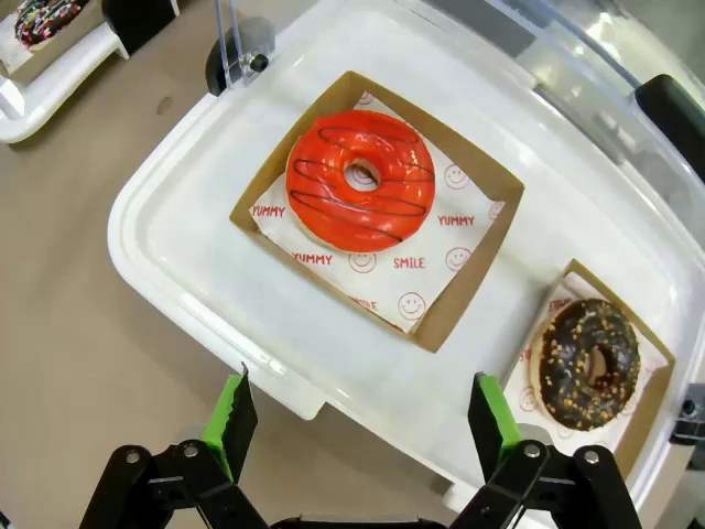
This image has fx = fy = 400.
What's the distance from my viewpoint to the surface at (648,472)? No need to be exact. approx. 10 inches
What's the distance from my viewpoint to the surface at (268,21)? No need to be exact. approx. 8 inches
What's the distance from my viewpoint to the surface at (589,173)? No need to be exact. approx. 11 inches
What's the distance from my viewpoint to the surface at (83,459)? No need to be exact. approx. 8 inches
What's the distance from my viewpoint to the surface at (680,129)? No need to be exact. approx. 3 inches
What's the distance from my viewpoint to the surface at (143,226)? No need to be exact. approx. 9 inches
